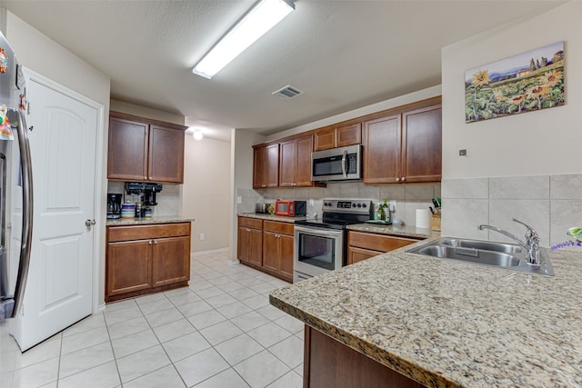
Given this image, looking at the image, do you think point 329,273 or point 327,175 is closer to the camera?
point 329,273

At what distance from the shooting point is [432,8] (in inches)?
61.4

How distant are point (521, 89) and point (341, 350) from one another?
2070 millimetres

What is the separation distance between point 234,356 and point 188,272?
1.67 metres

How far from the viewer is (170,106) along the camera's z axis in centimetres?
332

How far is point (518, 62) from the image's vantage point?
5.46ft

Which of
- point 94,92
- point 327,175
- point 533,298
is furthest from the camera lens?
point 327,175

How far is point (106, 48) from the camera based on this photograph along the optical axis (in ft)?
6.76

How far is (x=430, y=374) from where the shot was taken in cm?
43

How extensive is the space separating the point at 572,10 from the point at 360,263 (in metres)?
2.06

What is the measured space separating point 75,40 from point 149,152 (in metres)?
1.37

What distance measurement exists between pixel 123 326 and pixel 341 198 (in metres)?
2.82

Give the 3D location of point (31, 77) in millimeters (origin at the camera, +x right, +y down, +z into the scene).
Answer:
(-1941, -870, 1814)

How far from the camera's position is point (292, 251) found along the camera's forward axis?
3340 millimetres

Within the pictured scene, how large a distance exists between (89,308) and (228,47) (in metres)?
2.74

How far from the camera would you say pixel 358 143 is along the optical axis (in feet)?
9.77

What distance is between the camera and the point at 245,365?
171 cm

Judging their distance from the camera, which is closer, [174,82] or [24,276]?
[24,276]

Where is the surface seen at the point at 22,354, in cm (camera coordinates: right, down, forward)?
(-195, 117, 176)

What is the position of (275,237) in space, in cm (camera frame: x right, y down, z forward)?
(-22, 65, 360)

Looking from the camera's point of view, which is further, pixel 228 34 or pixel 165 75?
pixel 165 75

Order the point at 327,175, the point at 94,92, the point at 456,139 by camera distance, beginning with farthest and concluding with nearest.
the point at 327,175
the point at 94,92
the point at 456,139

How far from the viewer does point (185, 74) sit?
8.05 ft
